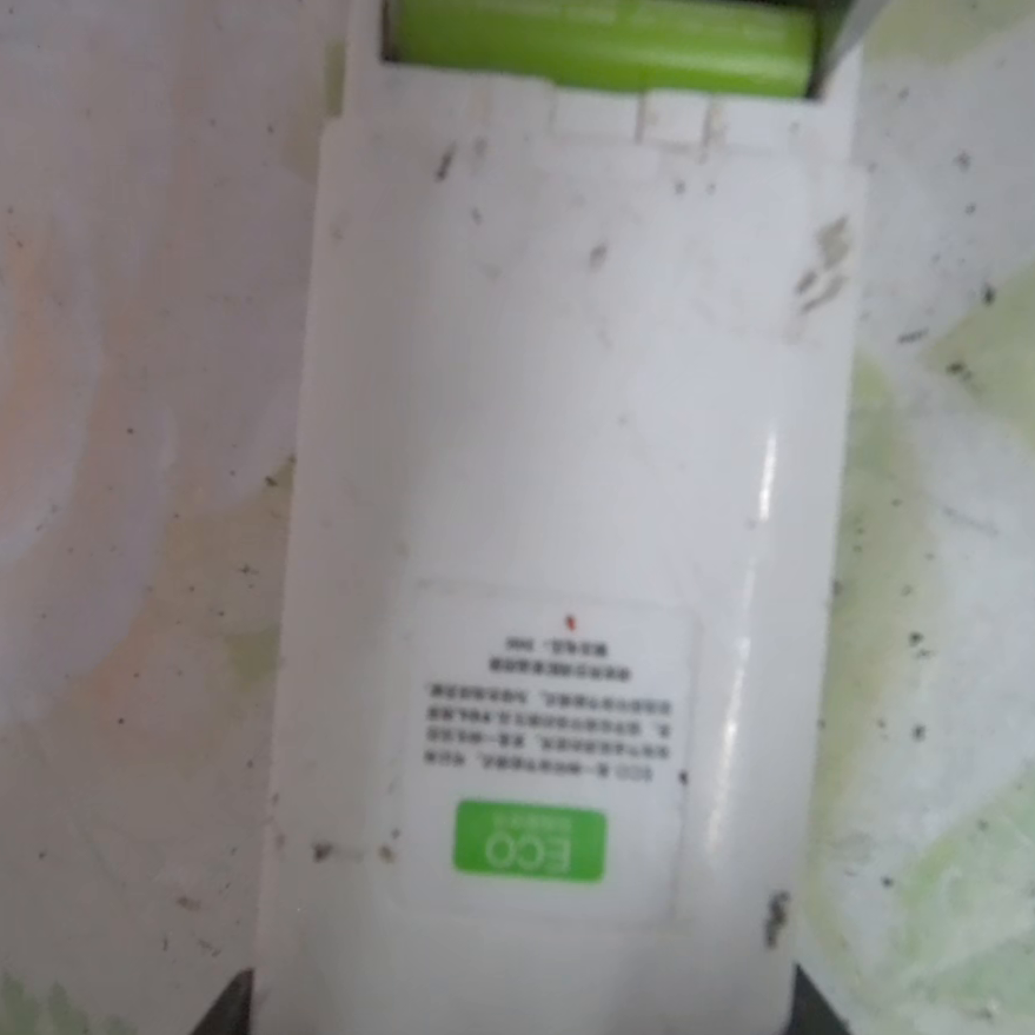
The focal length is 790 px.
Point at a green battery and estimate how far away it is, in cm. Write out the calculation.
Location: (585, 37)
Edges: (394, 14), (812, 61)
Span in the image = √((812 - 394)² + (61 - 14)²) = 421 px
Real span ≈ 4.2 cm
Distance from the camera = focal length · real span / span in the image = 790 · 4.2 / 421 = 7.9 cm
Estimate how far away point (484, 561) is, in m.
0.08
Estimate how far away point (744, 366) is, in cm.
7.7
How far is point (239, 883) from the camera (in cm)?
11.4
